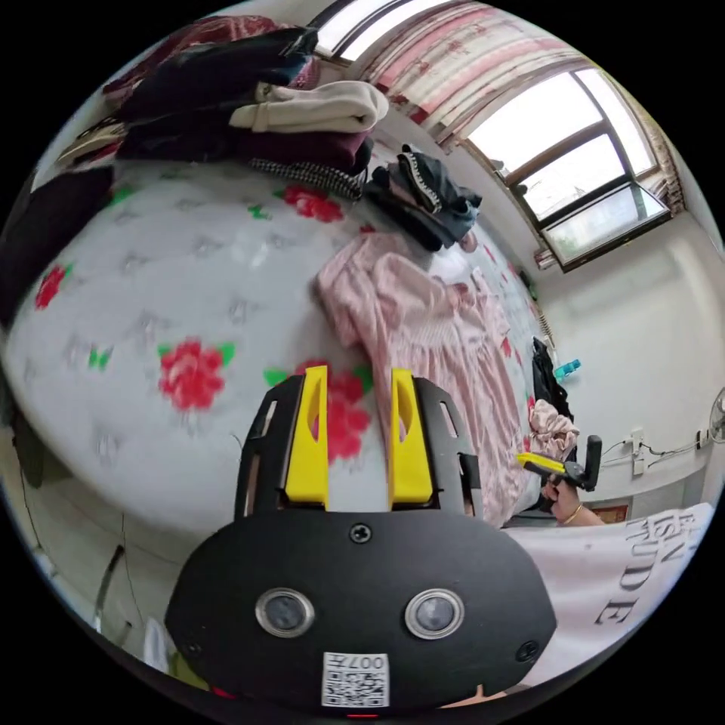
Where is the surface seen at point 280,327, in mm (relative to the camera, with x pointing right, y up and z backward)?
(-113, 57, -269)

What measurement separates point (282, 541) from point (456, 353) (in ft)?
1.541

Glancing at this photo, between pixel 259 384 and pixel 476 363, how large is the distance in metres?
0.487

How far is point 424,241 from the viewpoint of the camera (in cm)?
55.5

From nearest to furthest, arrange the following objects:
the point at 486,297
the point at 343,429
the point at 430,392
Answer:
the point at 430,392 → the point at 343,429 → the point at 486,297

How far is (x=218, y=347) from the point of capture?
0.218m

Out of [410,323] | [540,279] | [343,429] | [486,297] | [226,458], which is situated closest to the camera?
[226,458]

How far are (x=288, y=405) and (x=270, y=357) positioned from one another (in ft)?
0.607

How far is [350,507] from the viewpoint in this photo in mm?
246

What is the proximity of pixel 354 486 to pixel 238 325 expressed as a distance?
0.259 m

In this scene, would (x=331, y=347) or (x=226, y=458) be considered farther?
(x=331, y=347)

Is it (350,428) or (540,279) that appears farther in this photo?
(540,279)

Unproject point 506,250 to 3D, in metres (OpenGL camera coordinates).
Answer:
(1.357, 1.146, -1.584)

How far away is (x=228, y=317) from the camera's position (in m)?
0.233

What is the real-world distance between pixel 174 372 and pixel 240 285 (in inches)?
5.71

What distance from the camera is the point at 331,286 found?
12.93 inches

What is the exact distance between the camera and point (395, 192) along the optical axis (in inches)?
17.11

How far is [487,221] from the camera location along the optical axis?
4.626 ft

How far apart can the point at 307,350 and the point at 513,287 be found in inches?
61.35

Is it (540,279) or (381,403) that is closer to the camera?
(381,403)

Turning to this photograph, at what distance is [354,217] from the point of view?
17.22 inches

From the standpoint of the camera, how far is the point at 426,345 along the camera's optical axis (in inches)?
15.54

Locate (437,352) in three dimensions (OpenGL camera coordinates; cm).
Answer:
(14.5, 3.5, -41.1)
